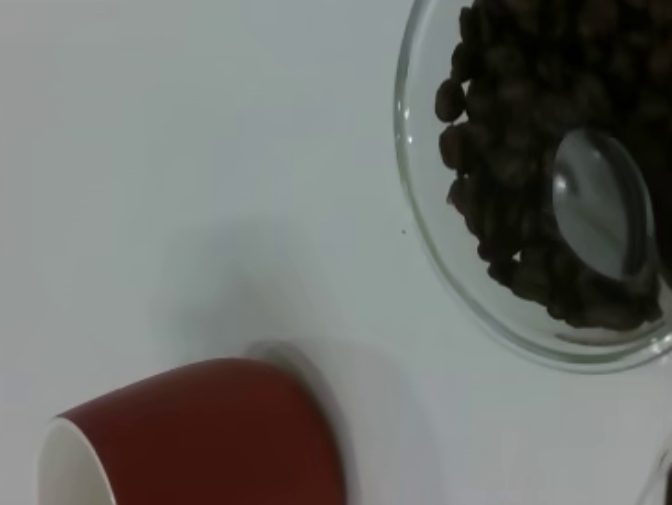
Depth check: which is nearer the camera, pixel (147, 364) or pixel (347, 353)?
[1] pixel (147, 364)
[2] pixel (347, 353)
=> 2
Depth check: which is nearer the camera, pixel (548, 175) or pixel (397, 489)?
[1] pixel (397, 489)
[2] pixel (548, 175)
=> 2
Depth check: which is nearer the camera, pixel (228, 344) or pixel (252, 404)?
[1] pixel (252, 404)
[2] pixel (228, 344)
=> 1
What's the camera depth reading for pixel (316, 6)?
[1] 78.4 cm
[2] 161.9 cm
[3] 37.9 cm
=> 3
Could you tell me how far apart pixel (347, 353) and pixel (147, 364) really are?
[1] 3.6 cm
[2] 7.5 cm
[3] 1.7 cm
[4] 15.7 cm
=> 4
